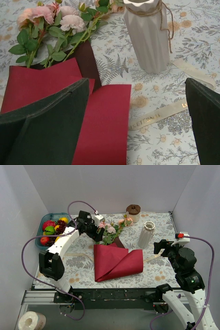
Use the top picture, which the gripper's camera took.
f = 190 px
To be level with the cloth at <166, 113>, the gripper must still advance 10 centimetres.
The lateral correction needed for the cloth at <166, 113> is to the right.
